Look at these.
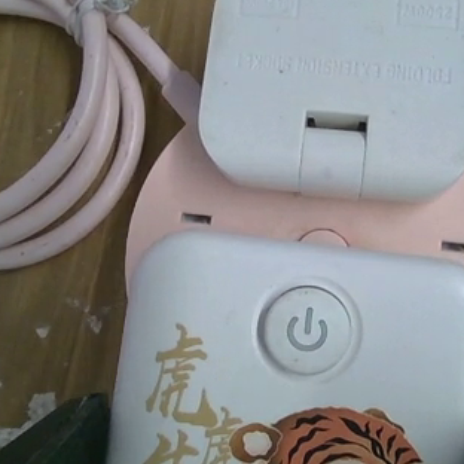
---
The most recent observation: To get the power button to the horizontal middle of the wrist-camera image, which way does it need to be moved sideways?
Left.

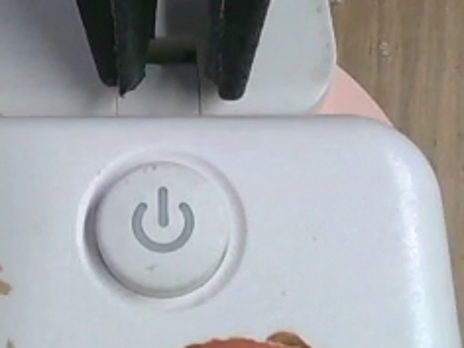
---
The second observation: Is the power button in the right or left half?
Left.

